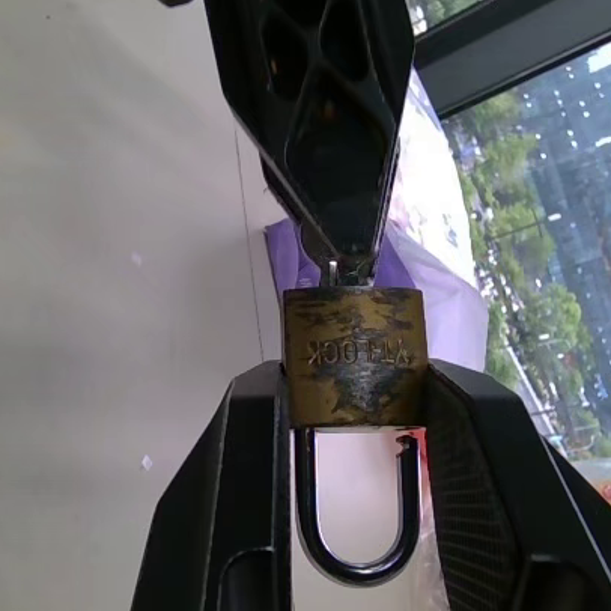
The true width of the brass padlock at (357, 360) is 0.024 m.
